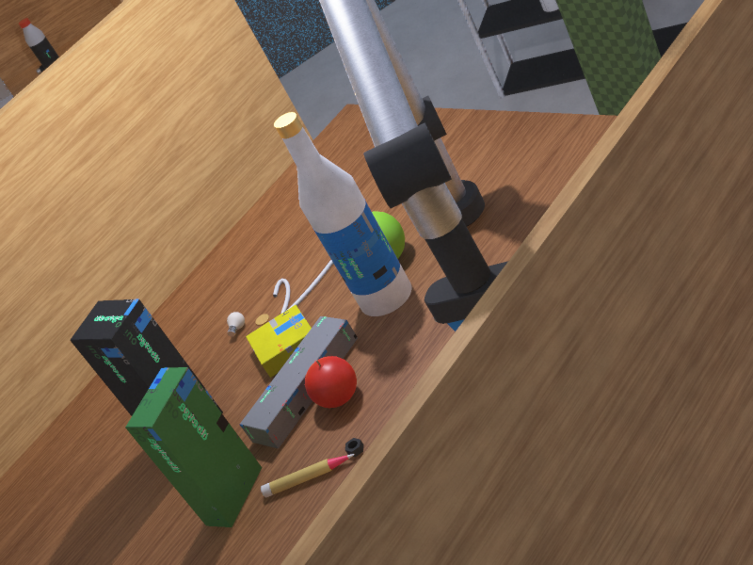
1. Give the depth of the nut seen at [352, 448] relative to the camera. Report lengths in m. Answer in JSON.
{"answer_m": 1.39}
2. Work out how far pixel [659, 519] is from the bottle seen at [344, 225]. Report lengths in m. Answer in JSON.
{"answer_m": 0.52}
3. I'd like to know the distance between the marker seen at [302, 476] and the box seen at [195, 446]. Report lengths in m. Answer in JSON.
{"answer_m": 0.13}
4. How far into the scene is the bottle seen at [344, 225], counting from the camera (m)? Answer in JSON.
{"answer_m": 1.48}
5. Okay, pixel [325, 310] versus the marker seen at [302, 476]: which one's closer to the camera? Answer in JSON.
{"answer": "marker seen at [302, 476]"}
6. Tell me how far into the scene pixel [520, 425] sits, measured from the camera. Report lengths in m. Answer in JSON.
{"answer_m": 1.04}
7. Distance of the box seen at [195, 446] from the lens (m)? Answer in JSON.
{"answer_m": 1.34}
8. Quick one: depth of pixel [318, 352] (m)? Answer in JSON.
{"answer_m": 1.51}
